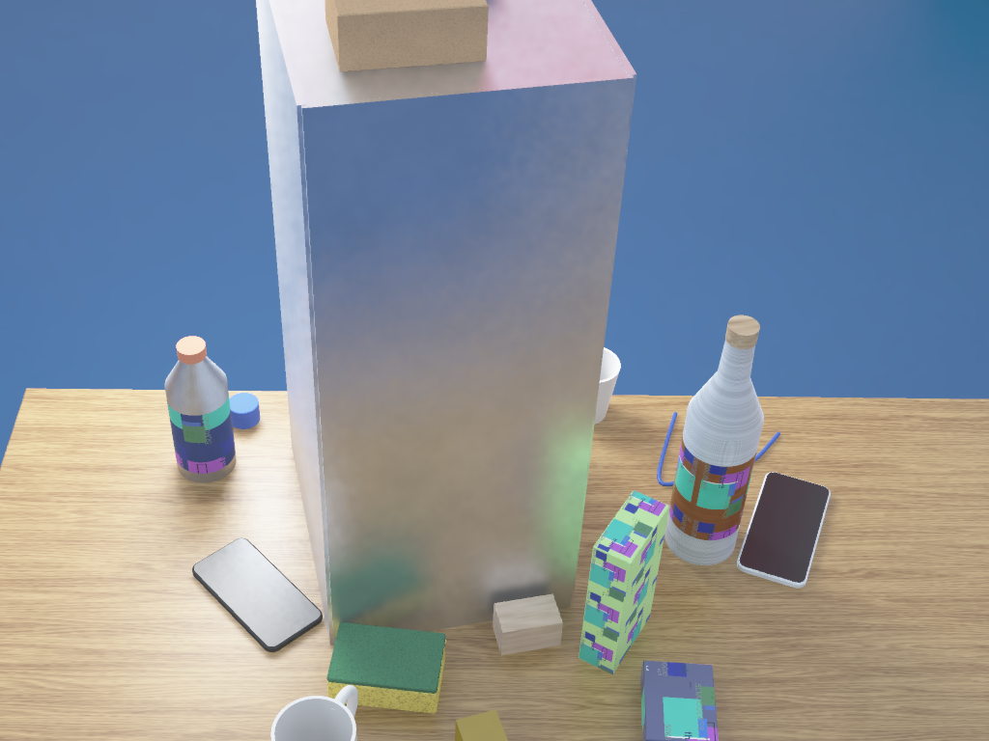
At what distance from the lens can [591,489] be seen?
156.8cm

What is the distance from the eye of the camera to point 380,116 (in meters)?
1.003

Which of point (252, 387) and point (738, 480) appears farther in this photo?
point (252, 387)

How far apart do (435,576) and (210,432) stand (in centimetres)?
31.6

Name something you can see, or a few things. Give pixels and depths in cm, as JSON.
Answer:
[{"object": "sponge", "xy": [388, 666], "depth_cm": 133.2}, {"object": "phone", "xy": [784, 530], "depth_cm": 152.3}]

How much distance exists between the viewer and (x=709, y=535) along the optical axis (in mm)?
1459

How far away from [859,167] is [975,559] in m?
1.928

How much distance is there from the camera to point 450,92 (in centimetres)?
100.7

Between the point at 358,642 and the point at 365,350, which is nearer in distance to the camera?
the point at 365,350

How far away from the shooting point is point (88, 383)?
2.633 meters

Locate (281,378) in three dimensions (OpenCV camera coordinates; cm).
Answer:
(-40.3, 1.6, 266.4)

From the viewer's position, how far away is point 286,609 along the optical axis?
4.646ft

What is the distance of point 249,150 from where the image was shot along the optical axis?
10.619 ft

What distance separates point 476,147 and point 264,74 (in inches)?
12.01

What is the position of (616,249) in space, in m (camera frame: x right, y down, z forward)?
(0.262, -0.259, 3.011)

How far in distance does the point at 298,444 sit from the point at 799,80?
2466 mm

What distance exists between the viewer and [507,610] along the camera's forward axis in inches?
54.69
